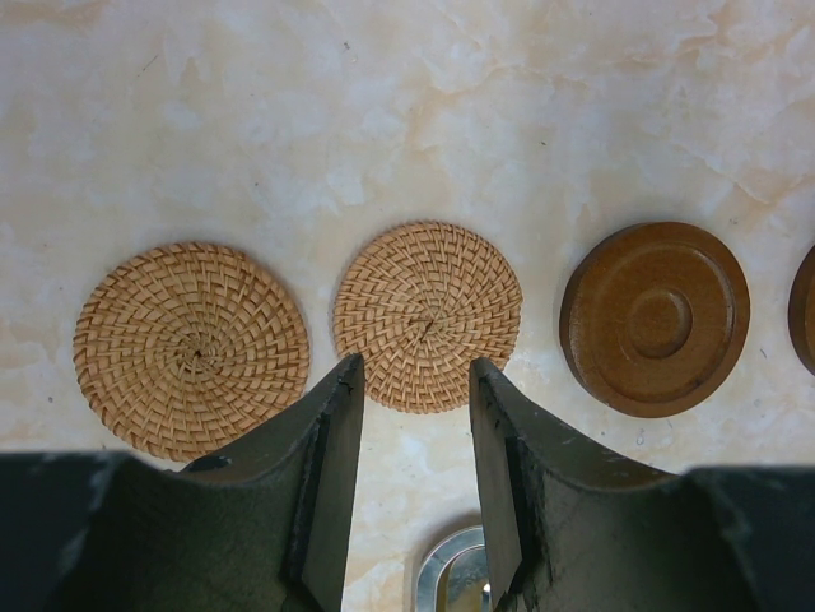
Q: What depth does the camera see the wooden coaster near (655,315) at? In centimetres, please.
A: about 27.5 cm
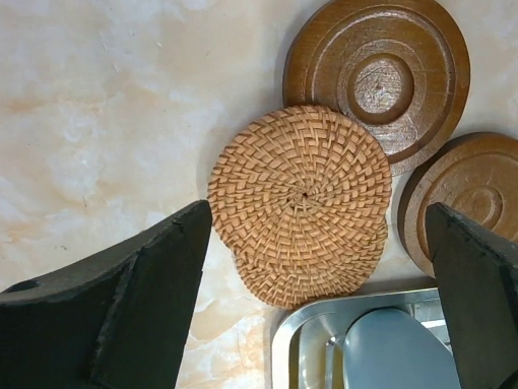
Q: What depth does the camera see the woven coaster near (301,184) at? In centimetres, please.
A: about 22.8 cm
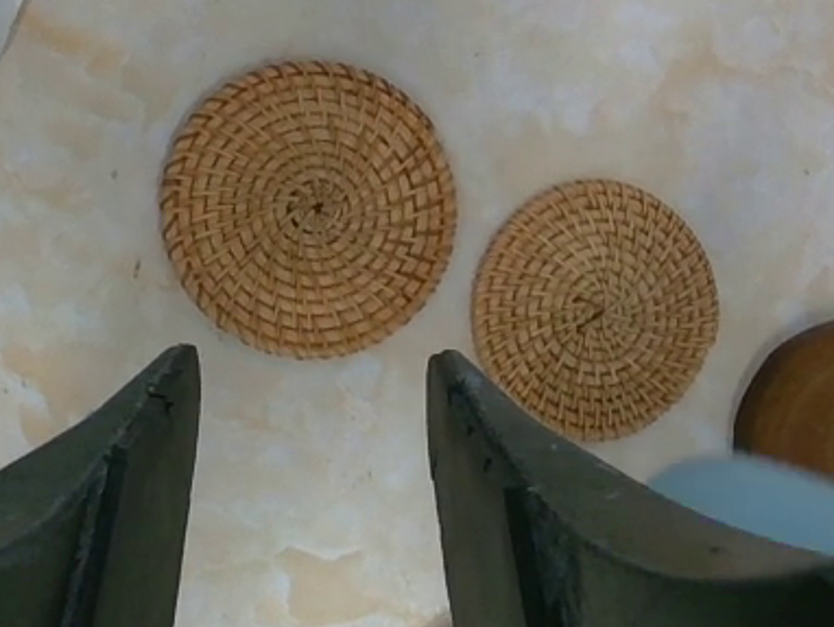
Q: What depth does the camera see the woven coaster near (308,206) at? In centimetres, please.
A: about 30.9 cm
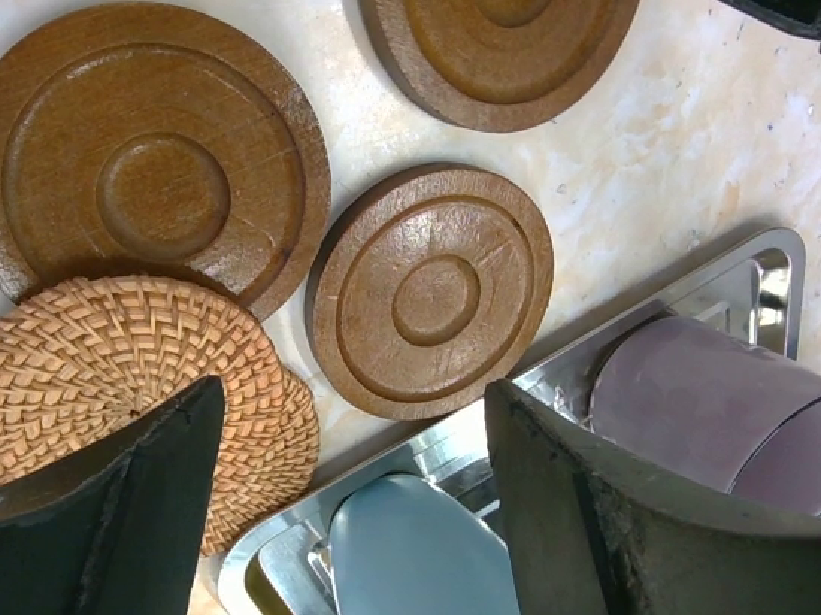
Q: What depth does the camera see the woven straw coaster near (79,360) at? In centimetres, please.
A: about 18.4 cm
